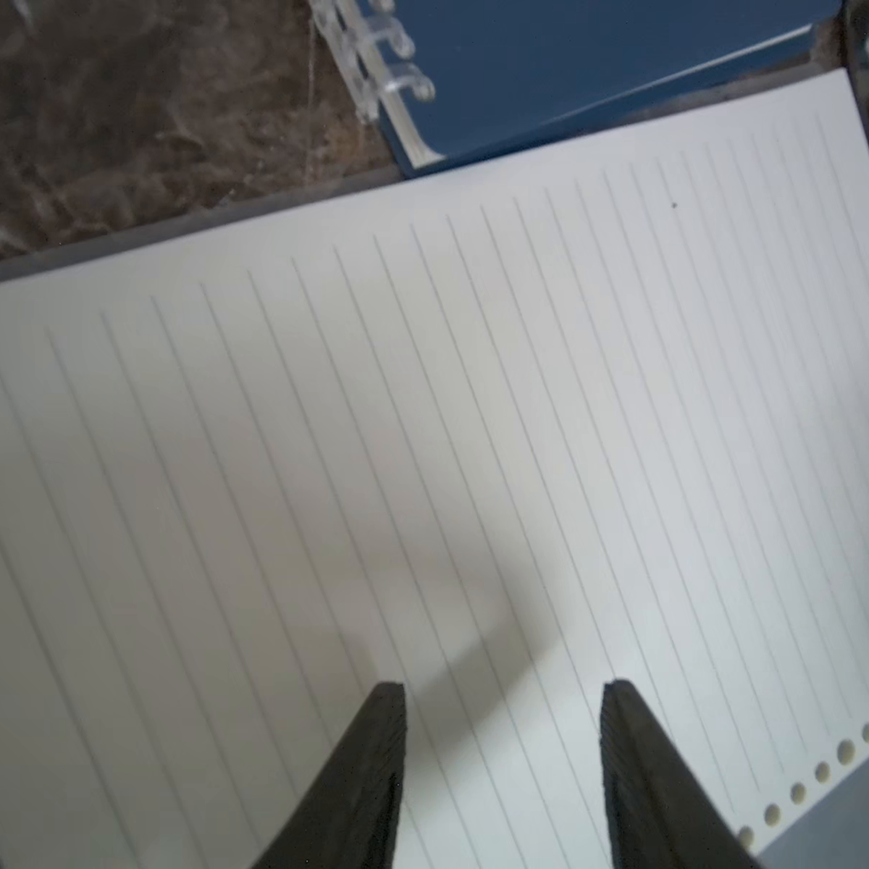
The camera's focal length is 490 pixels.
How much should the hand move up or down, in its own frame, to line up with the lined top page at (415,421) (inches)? You'd move 1.6 inches up.
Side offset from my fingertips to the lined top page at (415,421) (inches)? Should be 0.8 inches to the left.
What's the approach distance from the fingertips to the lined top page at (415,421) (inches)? 1.5 inches along the approach axis.
